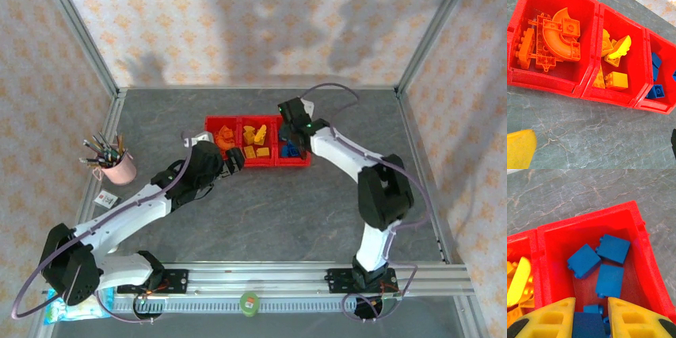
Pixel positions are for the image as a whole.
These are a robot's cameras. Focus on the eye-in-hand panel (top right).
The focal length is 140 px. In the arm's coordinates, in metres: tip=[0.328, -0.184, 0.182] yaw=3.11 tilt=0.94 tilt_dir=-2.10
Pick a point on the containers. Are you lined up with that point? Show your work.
Containers: at (547, 82)
Going straight down, the gripper lands at: (548, 134)
Error right in the picture ≈ -0.019 m
Error up in the picture ≈ 0.076 m
Picture right, in the arm's axes = (cos(yaw), sin(yaw)) = (cos(3.11), sin(3.11)) = (-1.000, 0.032)
Picture up, in the arm's axes = (-sin(yaw), cos(yaw)) = (-0.032, -1.000)
Move = error right * picture right + error up * picture up = -0.019 * (-1.000, 0.032) + 0.076 * (-0.032, -1.000) = (0.017, -0.077) m
Goal = tip + move = (0.328, -0.184) + (0.017, -0.077) = (0.345, -0.261) m
Length of the move = sqrt(0.017^2 + (-0.077)^2) = 0.079 m
Lined up (within 0.02 m)? 0.079 >= 0.02, so no
